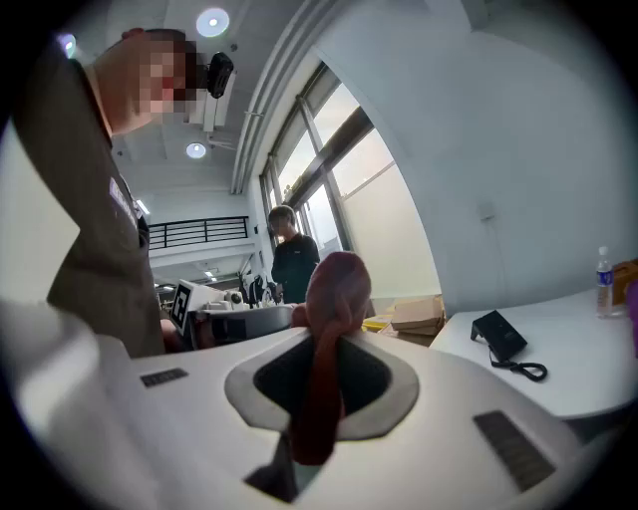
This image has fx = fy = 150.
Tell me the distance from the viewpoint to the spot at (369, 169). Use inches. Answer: Roughly 54.5 in.
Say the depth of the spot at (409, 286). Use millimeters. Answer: 1236 mm or so.
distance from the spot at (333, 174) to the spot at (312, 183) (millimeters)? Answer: I'd say 374 mm.
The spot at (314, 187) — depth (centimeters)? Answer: 208.4 cm from the camera.
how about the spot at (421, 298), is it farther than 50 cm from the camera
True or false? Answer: true
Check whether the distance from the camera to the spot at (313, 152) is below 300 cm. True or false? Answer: true
